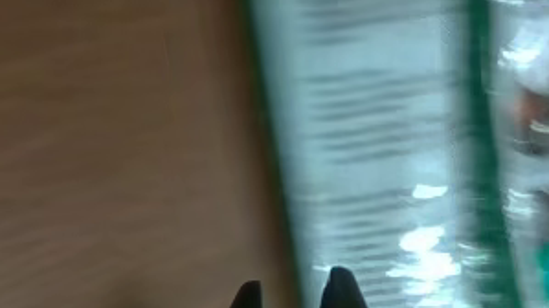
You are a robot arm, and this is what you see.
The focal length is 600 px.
**Compute the depth of pixel x=168, y=70 in camera coordinates. Report lengths in centimeters.**
15.9 cm

**Compute the depth of pixel x=2, y=87 in camera coordinates. Report lengths in centimeters.**
14.7 cm

**Compute the depth of pixel x=368, y=261 in camera coordinates. Report lengths in centimeters.**
16.9 cm

**Compute the depth of pixel x=21, y=90 in camera coordinates. Report lengths in centimeters.**
14.8 cm

**Compute the depth of pixel x=450, y=129 in camera coordinates. Report lengths in centimeters.**
16.7 cm

**Compute the depth of pixel x=52, y=182 in camera coordinates. Report lengths in centimeters.**
15.6 cm

**Not the pixel distance, the real one: how far is pixel x=52, y=182 from pixel x=2, y=87? Report lengths in centimeters.**
2.7 cm

